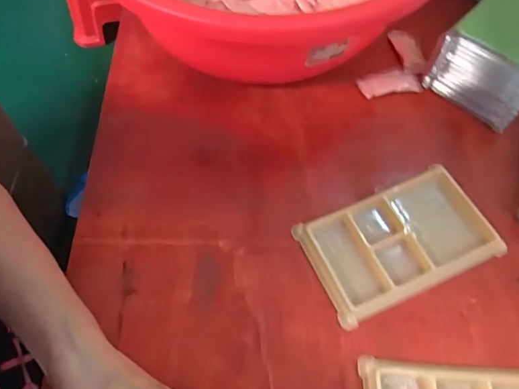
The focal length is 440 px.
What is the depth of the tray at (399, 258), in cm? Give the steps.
Edges: (318, 279), (474, 204)
Physical size ≈ 12.9 cm
Apparent size = √((474 − 318)² + (279 − 204)²) = 173 px
Distance from the camera = focal length × physical size / apparent size = 440 × 12.9 / 173 = 32.8 cm
